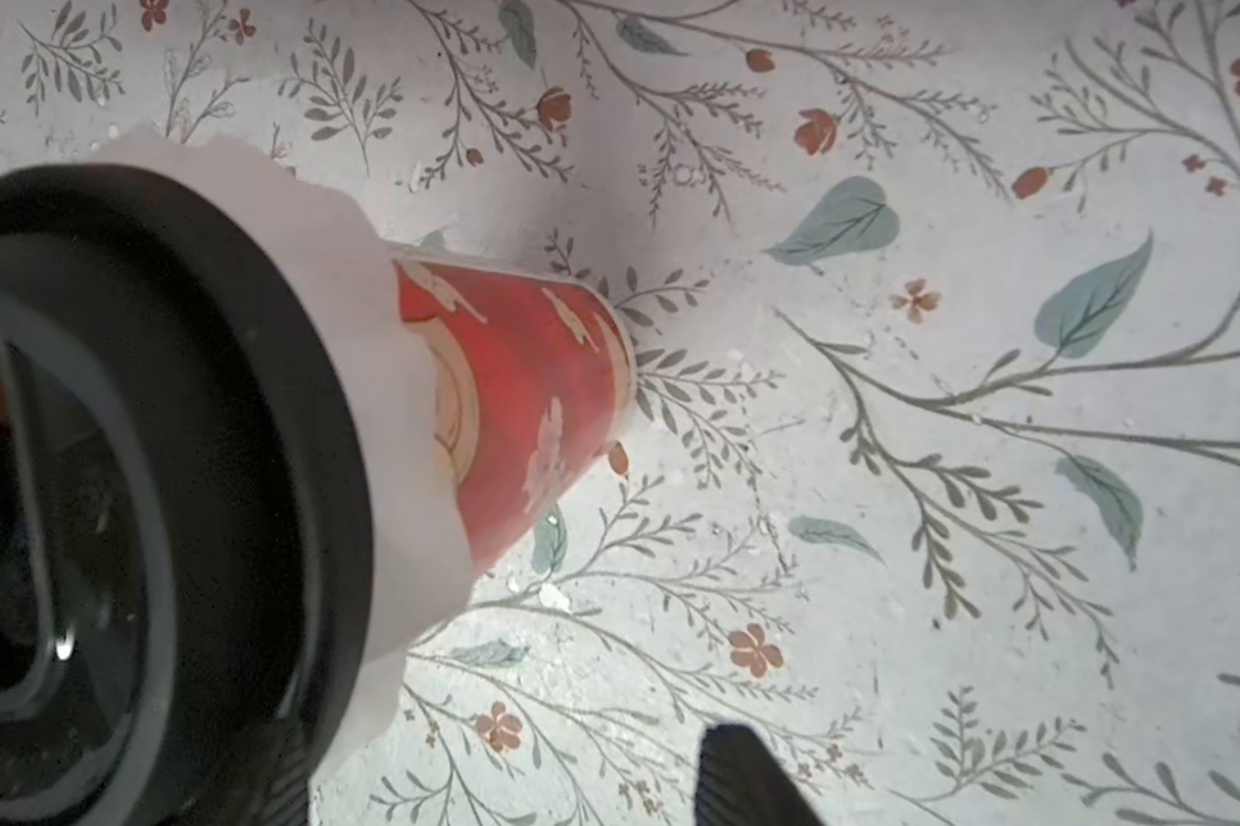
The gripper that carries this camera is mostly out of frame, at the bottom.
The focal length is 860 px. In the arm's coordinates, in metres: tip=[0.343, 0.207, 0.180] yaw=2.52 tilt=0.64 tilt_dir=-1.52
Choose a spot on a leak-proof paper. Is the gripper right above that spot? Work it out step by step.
Leak-proof paper: at (404, 586)
Spot straight below the gripper: (750, 490)
Error right in the image ≈ -0.019 m
Error up in the image ≈ 0.015 m (measured in the arm's xy plane; from this camera angle, the point appears below the landing spot)
Image right, in the arm's axes = (cos(yaw), sin(yaw)) = (cos(2.52), sin(2.52)) = (-0.813, 0.582)
Image up, in the arm's axes = (-sin(yaw), cos(yaw)) = (-0.582, -0.813)
Move = error right × image right + error up × image up = -0.019 × (-0.813, 0.582) + 0.015 × (-0.582, -0.813) = (0.007, -0.023) m
Target = tip + move = (0.343, 0.207) + (0.007, -0.023) = (0.350, 0.184) m
Distance to move = √(0.007² + (-0.023)²) = 0.024 m
Lined up (within 0.02 m)? 0.024 ≥ 0.02, so no
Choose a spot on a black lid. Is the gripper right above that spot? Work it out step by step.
Black lid: at (211, 402)
Spot straight below the gripper: (750, 490)
Error right in the image ≈ -0.032 m
Error up in the image ≈ 0.038 m
Image right, in the arm's axes = (cos(yaw), sin(yaw)) = (cos(2.52), sin(2.52)) = (-0.813, 0.582)
Image up, in the arm's axes = (-sin(yaw), cos(yaw)) = (-0.582, -0.813)
Move = error right × image right + error up × image up = -0.032 × (-0.813, 0.582) + 0.038 × (-0.582, -0.813) = (0.004, -0.050) m
Target = tip + move = (0.343, 0.207) + (0.004, -0.050) = (0.347, 0.157) m
Distance to move = √(0.004² + (-0.050)²) = 0.050 m
Lined up (within 0.02 m)? 0.050 ≥ 0.02, so no
